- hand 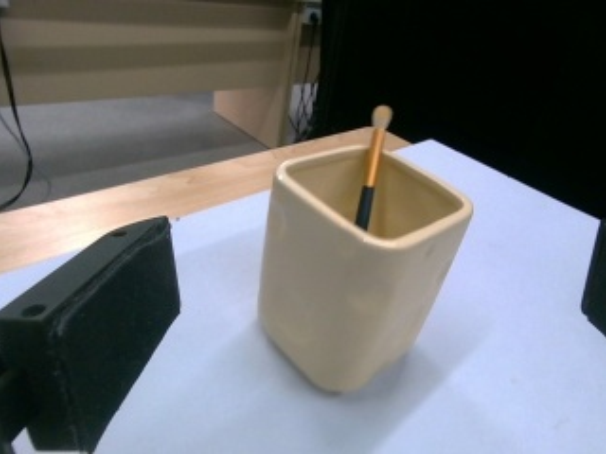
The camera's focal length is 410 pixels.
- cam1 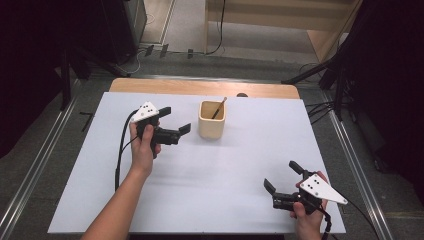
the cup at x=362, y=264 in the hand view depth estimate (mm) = 173
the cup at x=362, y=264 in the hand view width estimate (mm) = 101
